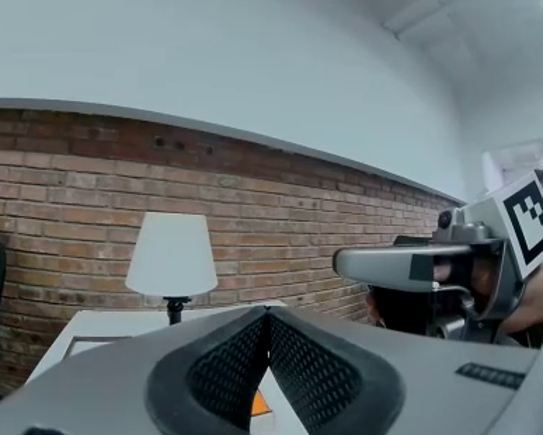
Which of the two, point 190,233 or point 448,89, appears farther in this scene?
point 448,89

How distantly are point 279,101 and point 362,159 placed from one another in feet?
1.736

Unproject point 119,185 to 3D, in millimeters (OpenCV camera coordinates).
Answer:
(-535, -106, 647)

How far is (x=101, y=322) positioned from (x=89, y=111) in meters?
0.698

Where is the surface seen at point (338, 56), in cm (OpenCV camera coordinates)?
(38.4, -90.0, 97.8)

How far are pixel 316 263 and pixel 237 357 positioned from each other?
101.7 centimetres

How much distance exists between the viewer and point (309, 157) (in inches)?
40.69

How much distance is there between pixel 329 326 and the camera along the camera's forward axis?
87 mm

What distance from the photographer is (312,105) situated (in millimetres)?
871

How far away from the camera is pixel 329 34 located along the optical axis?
953mm

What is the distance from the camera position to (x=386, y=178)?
53.51 inches

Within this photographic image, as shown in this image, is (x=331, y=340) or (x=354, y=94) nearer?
(x=331, y=340)

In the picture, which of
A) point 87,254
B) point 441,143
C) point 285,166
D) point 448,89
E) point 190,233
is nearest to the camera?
point 190,233

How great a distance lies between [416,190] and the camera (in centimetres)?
158.0

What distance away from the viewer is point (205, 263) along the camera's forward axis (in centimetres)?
46.4

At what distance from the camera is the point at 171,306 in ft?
1.561

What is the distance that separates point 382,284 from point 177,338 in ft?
0.462

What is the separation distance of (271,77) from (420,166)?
1.279 m

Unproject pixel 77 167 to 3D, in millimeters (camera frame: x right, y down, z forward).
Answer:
(-677, -166, 571)

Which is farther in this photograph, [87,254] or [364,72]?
[364,72]

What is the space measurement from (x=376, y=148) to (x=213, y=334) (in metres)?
1.268

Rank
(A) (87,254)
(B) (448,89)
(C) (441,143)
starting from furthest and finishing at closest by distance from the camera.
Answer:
(B) (448,89) → (C) (441,143) → (A) (87,254)

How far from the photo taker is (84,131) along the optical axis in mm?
573
